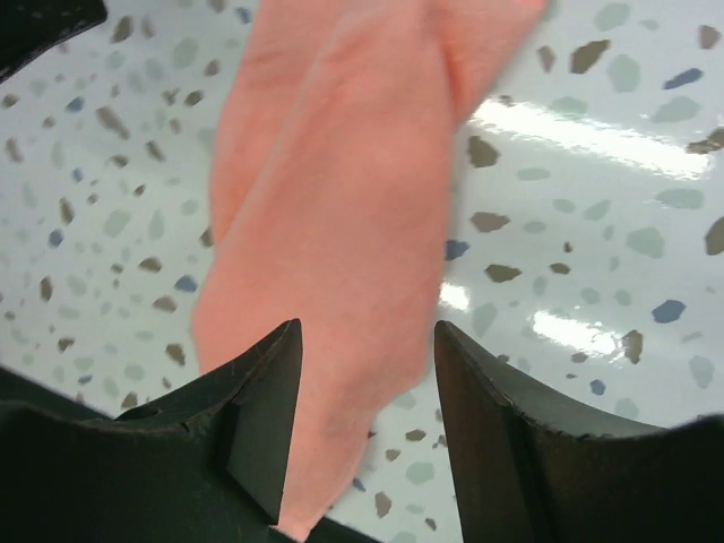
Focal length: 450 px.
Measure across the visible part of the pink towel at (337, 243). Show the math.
Real span ≈ 15.6 cm
Edges: (211, 202), (441, 277)
Span in the image = √((441 − 211)² + (277 − 202)²) = 242 px
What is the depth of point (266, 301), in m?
0.281
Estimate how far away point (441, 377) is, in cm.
13.5
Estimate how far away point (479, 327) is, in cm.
26.8
